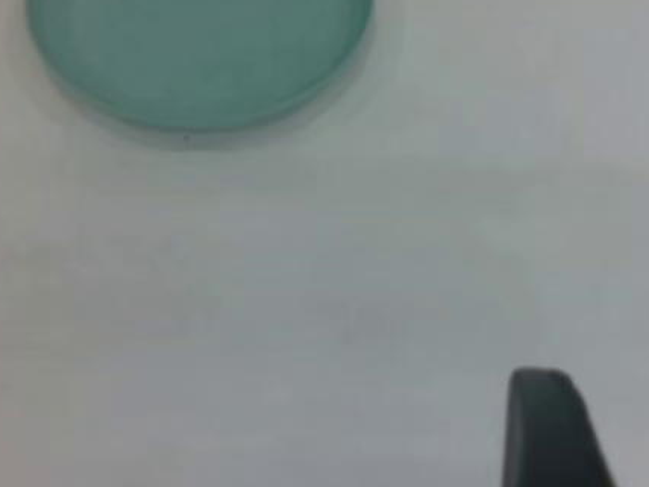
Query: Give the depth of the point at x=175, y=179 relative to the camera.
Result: ~50.0 cm
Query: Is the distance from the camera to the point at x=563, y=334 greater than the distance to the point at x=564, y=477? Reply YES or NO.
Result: YES
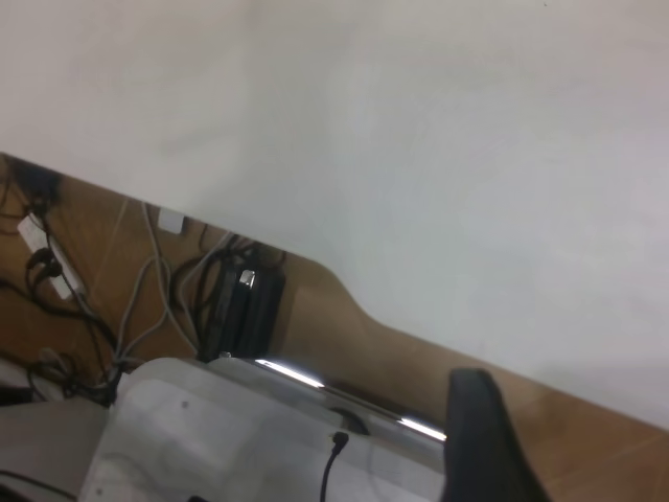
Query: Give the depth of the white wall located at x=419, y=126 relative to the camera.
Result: ~43.2 cm
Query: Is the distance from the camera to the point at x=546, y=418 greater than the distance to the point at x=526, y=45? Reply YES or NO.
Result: YES
